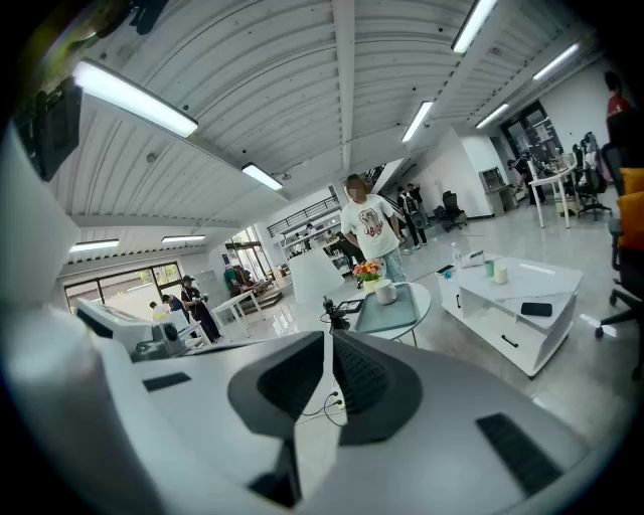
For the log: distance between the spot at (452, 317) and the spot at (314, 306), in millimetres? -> Around 2344 mm
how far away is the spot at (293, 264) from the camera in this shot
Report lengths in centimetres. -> Around 55.6 cm
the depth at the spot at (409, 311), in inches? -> Around 20.3 in
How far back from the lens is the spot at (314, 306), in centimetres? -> Around 292.3 cm
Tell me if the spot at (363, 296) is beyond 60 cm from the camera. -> Yes
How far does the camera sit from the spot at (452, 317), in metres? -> Around 1.061 m
